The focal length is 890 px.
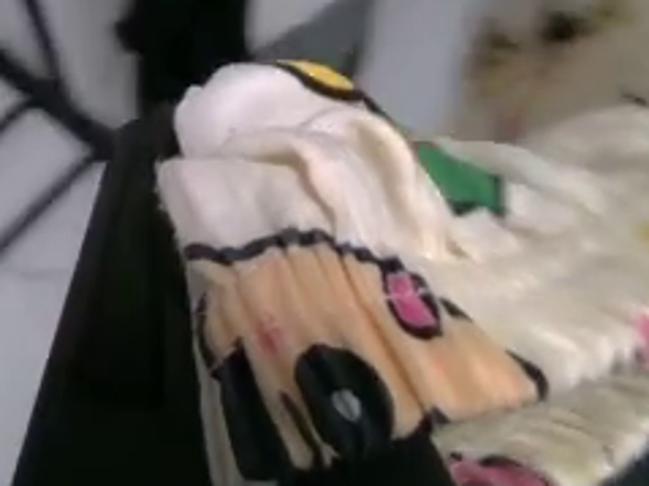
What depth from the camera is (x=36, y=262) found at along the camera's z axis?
1112 mm

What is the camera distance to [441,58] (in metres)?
1.278

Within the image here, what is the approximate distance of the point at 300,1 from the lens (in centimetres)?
87.3

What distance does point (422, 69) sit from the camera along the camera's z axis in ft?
4.164

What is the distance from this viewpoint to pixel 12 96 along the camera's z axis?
1223mm

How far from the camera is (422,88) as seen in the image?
125.2cm
